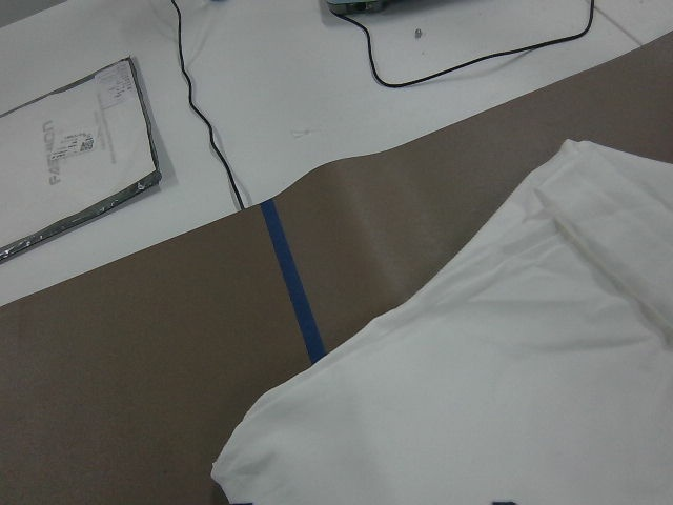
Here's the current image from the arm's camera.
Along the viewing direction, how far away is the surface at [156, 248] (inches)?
13.8 inches or so.
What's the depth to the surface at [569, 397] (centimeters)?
Its depth is about 24.3 centimeters.
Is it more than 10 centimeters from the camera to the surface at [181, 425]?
yes
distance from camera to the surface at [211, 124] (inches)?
Maybe 22.7 inches.
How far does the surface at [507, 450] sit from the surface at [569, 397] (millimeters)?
roughly 41 millimeters
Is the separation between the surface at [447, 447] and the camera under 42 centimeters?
yes
